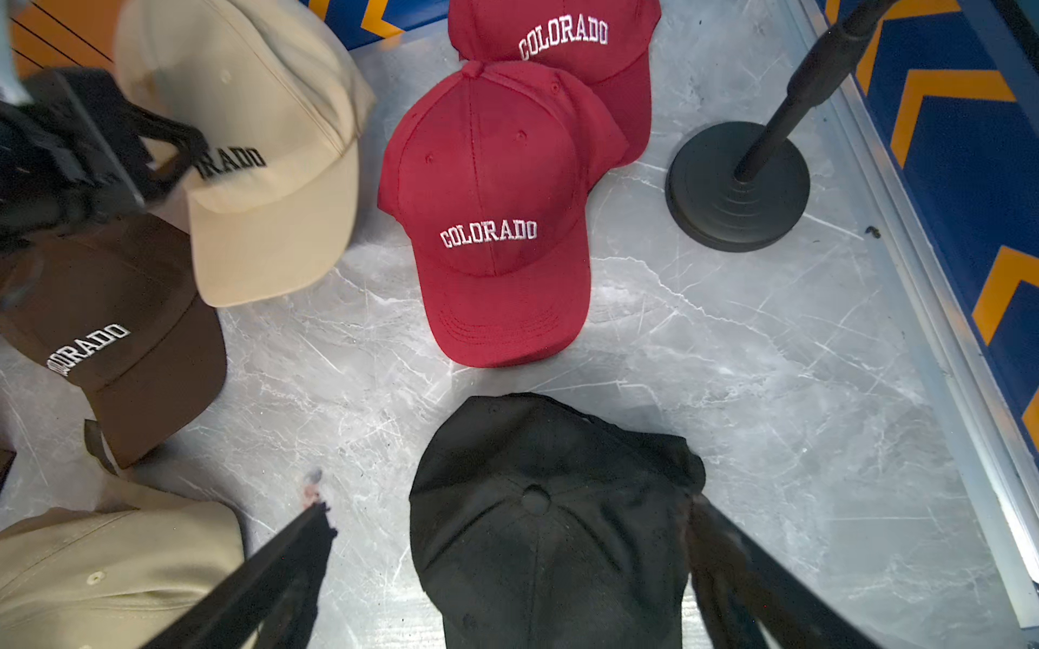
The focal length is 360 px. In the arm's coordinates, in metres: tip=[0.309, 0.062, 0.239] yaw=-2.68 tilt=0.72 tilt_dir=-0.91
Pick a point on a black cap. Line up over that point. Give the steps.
Black cap: pixel (550, 496)
Going straight down, the gripper lands at: (546, 464)
Offset right in the picture ≈ 0.002 m
Offset up in the picture ≈ -0.016 m
Picture right, in the arm's axes = (cos(yaw), sin(yaw)) = (cos(-2.68), sin(-2.68)) = (-0.895, -0.445)
Picture up, in the arm's axes = (-sin(yaw), cos(yaw)) = (0.445, -0.895)
Move = offset right × picture right + offset up × picture up = 0.002 × (-0.895, -0.445) + (-0.016) × (0.445, -0.895) = (-0.009, 0.013) m
New position = tip + move = (0.309, 0.062) + (-0.009, 0.013) = (0.300, 0.075) m
Length of the move = √((-0.009)² + 0.013²) = 0.016 m
Lined up already (within 0.02 m)? 0.016 < 0.02, so yes
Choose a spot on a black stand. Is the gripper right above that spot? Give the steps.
Black stand: pixel (737, 185)
Going straight down, the gripper lands at: (546, 464)
Offset right in the picture ≈ 0.162 m
Offset up in the picture ≈ 0.207 m
Picture right, in the arm's axes = (cos(yaw), sin(yaw)) = (cos(-2.68), sin(-2.68)) = (-0.895, -0.445)
Picture up, in the arm's axes = (-sin(yaw), cos(yaw)) = (0.445, -0.895)
Move = offset right × picture right + offset up × picture up = 0.162 × (-0.895, -0.445) + 0.207 × (0.445, -0.895) = (-0.053, -0.257) m
New position = tip + move = (0.309, 0.062) + (-0.053, -0.257) = (0.256, -0.195) m
Length of the move = √((-0.053)² + (-0.257)²) = 0.262 m
Lined up (within 0.02 m)? 0.262 ≥ 0.02, so no
